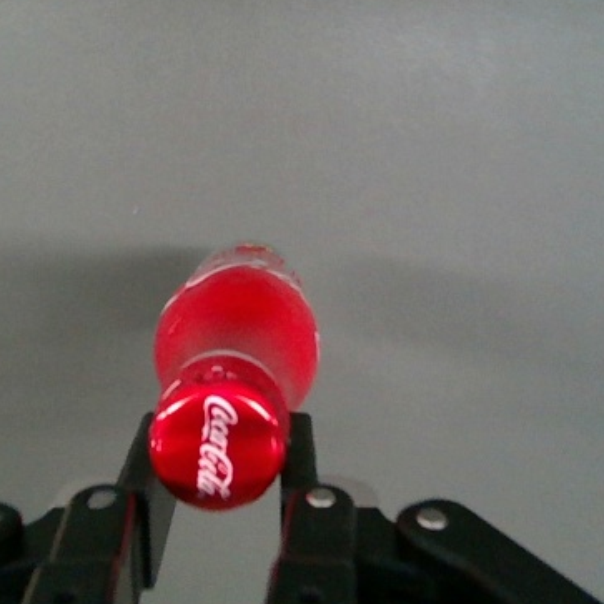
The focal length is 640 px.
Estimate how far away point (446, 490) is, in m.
0.450
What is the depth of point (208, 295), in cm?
16.8
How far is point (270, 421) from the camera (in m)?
0.120
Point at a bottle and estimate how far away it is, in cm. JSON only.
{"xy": [238, 328], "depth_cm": 15.5}
